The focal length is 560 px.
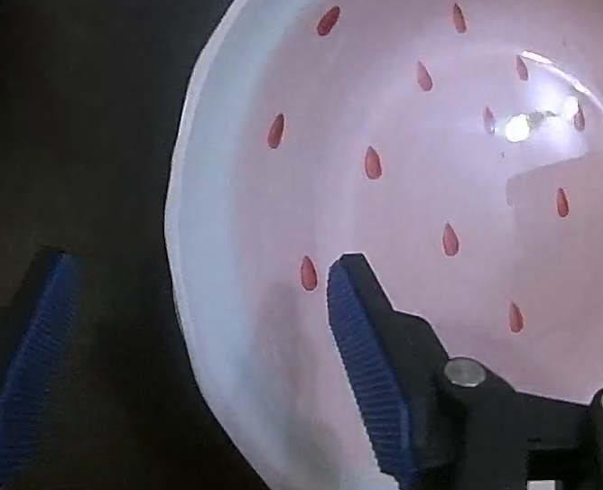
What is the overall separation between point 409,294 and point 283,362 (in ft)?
0.143

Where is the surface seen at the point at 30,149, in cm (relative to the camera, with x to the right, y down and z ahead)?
(-8.7, -2.9, 16.3)

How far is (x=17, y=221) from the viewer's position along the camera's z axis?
16.3 cm

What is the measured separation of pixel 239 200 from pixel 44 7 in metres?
0.103

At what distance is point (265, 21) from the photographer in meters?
0.132

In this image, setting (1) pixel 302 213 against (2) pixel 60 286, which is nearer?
(2) pixel 60 286

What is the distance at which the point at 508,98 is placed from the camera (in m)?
0.167

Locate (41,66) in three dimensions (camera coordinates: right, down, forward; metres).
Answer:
(-0.086, -0.058, 0.163)

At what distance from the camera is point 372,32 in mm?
151

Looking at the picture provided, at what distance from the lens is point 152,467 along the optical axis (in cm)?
16.8

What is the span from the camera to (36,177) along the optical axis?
0.536 feet

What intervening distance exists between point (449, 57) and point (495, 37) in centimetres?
1.9

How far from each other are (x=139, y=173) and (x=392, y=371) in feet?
0.367

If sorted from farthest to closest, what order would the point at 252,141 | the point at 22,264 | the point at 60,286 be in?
1. the point at 22,264
2. the point at 252,141
3. the point at 60,286

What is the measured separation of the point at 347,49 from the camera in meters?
0.149

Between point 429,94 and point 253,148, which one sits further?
point 429,94

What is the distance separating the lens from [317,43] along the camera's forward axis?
143mm

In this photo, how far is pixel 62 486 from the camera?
0.165 meters

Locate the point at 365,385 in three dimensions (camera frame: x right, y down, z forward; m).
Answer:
(0.012, 0.025, 0.097)

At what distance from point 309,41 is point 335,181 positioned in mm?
39

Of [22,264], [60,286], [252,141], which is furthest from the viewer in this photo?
[22,264]

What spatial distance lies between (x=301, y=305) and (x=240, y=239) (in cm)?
2.6
